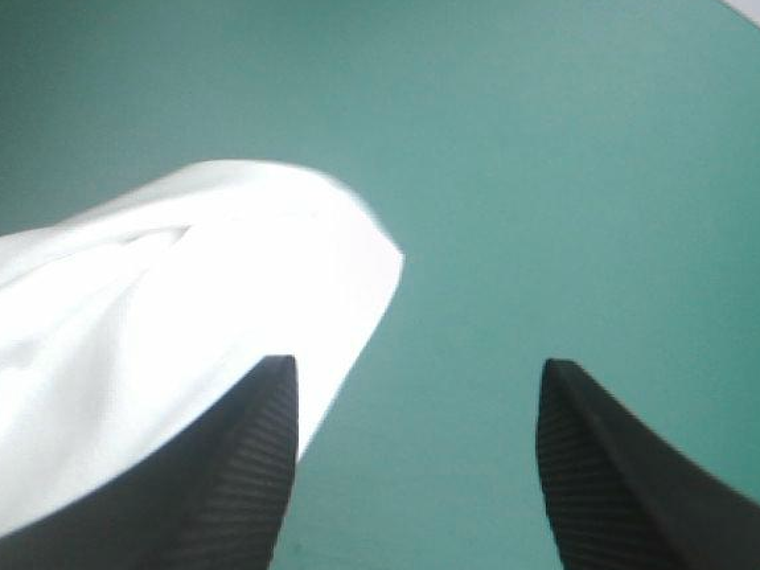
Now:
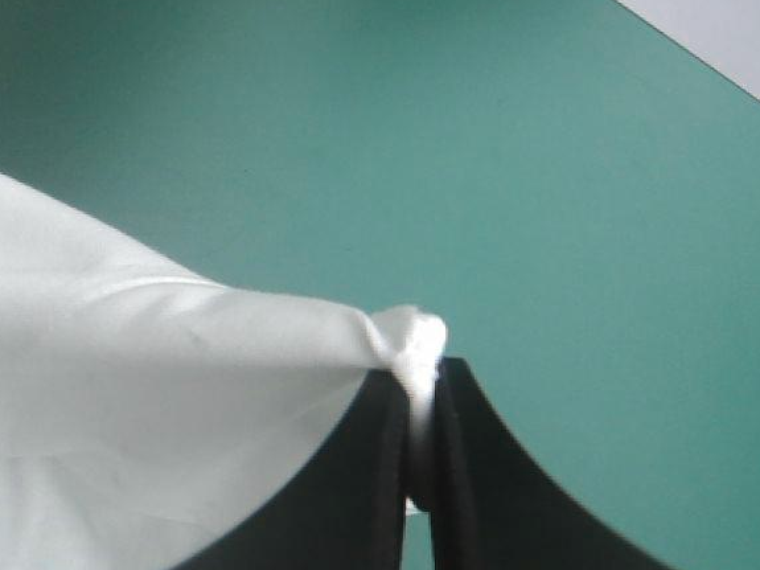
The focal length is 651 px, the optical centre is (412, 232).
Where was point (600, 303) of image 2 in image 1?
[639, 307]
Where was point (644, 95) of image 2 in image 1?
[661, 55]
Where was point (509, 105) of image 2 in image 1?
[515, 80]
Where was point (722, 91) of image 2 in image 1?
[741, 44]
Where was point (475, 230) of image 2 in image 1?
[491, 238]
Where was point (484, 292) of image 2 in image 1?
[510, 313]
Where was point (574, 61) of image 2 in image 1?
[582, 21]
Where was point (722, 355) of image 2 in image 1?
out of view
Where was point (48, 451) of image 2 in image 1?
out of view
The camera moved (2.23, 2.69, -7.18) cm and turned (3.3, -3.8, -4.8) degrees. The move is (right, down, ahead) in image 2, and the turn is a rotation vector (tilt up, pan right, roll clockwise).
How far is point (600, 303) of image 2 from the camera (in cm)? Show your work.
In image 1: (639, 307)
Lens distortion: small
Corrected for the turn = (639, 307) rotated by (-3.3, 3.8, 4.8) degrees = (682, 369)
Parallax in x = 682 - 600 = 82 px
Pixels from centre = 682 - 412 = 270 px
Depth = (focal length * move right - pixels from centre * move ahead) / parallax = (651 * 2.23 - 270 * (-7.18)) / 82 = (1451.73 - (-1938.6)) / 82 = 3390.33 / 82 = 41.3 cm
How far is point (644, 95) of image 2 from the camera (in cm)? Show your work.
In image 1: (661, 55)
Lens distortion: small
Corrected for the turn = (661, 55) rotated by (-3.3, 3.8, 4.8) degrees = (721, 114)
Parallax in x = 721 - 644 = 77 px
Pixels from centre = 721 - 412 = 309 px
Depth = (focal length * move right - pixels from centre * move ahead) / parallax = (651 * 2.23 - 309 * (-7.18)) / 77 = (1451.73 - (-2218.62)) / 77 = 3670.35 / 77 = 47.7 cm
